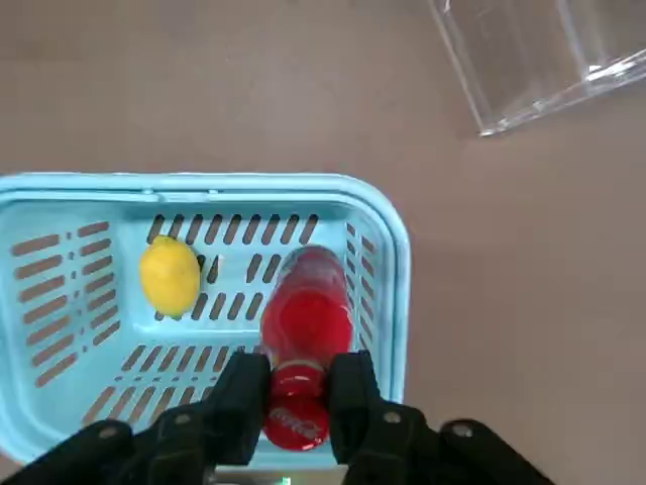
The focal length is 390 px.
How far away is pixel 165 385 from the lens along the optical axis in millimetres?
385

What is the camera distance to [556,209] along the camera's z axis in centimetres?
45.7

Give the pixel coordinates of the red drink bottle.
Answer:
[306,321]

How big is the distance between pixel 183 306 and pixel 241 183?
0.688 feet

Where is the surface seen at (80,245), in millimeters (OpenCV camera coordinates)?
(-238, -2, 375)

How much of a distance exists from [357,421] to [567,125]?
461mm

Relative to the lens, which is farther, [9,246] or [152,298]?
[152,298]

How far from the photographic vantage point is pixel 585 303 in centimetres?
48.4

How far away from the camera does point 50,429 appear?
0.320 m

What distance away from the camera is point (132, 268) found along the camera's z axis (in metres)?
0.449

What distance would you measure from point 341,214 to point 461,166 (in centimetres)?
14.7

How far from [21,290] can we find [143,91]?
232 millimetres

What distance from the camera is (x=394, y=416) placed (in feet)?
0.333

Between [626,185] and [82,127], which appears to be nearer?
[82,127]

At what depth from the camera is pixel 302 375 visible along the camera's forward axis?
0.129 m

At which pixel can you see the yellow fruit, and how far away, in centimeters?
(170,274), 39.7 centimeters

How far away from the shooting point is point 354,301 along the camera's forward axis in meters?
0.399

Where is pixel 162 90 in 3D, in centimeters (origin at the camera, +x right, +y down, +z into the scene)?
(-17.5, -16.7, 41.4)

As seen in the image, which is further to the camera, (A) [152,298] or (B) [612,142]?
(B) [612,142]
